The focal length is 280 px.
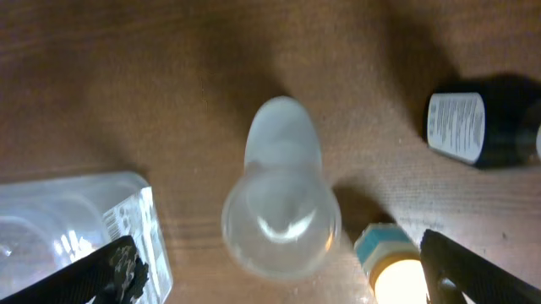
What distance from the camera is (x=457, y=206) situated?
0.205 meters

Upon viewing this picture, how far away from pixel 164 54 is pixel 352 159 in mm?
159

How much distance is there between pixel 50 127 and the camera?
21.9 centimetres

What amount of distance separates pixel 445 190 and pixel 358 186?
0.064 m

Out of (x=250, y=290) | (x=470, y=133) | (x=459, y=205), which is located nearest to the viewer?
(x=470, y=133)

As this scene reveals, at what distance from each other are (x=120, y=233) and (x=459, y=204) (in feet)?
0.782

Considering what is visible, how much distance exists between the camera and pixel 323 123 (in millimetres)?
201

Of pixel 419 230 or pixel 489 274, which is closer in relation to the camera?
pixel 489 274

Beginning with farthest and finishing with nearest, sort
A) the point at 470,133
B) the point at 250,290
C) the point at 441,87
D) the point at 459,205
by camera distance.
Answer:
1. the point at 250,290
2. the point at 459,205
3. the point at 441,87
4. the point at 470,133

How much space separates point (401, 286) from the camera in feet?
0.542

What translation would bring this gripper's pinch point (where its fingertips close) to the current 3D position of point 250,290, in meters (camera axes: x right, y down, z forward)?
(-0.015, 0.084, 0.138)

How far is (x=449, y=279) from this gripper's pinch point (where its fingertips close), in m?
0.054

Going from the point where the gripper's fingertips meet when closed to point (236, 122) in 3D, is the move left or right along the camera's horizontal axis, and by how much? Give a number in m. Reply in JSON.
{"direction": "left", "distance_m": 0.024}

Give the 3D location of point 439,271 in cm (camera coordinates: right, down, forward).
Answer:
(4.8, 3.4, 7.7)

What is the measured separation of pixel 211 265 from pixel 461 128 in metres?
0.206

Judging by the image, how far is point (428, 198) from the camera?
20.6 cm

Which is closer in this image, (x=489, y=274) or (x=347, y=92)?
(x=489, y=274)

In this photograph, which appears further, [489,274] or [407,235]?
[407,235]

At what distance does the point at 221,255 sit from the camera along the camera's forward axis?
229 millimetres

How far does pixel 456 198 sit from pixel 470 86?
0.314ft

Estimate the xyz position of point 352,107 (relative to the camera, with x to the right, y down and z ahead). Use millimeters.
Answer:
(61, -31, 197)

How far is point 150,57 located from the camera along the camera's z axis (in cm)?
20.2

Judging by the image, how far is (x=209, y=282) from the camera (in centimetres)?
23.5

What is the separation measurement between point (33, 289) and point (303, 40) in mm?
186

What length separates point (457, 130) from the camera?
0.498 feet

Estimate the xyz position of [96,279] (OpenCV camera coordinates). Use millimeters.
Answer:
(-43, 32, 68)

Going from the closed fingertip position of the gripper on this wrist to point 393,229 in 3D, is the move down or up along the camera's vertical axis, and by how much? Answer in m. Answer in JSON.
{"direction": "down", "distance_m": 0.023}
